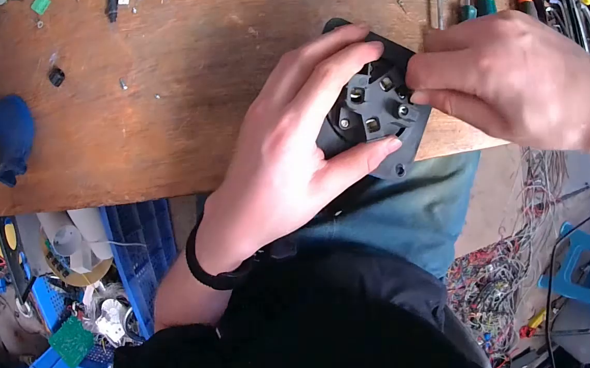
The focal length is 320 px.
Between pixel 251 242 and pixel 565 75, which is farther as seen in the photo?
pixel 251 242

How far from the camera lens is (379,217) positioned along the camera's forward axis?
0.528 meters

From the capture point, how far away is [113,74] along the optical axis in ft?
0.918

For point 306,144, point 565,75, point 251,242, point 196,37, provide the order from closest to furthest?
point 565,75
point 306,144
point 251,242
point 196,37

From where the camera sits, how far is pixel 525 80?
135mm

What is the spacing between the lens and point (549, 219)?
113.3 centimetres

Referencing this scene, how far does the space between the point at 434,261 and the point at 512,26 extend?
0.461 meters

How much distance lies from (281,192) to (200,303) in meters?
0.194

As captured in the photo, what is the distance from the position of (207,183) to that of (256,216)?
11.6cm

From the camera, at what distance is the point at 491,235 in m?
1.129

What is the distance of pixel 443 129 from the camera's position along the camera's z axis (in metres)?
0.330

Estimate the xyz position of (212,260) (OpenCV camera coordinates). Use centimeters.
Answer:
(-7.0, 6.4, 25.4)

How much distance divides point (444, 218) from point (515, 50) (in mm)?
438

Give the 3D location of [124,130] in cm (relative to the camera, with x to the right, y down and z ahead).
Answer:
(-18.2, -4.9, 29.5)

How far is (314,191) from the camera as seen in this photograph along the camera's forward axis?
0.220 m

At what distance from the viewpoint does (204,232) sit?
26.3 centimetres

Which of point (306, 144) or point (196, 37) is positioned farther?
point (196, 37)

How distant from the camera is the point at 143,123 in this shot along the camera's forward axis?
29.7cm

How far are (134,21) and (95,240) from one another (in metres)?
0.586

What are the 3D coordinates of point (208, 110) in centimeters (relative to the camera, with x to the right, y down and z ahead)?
(-8.7, -7.0, 30.2)

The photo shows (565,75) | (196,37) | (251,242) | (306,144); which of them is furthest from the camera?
(196,37)

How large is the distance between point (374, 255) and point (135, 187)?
0.339 meters
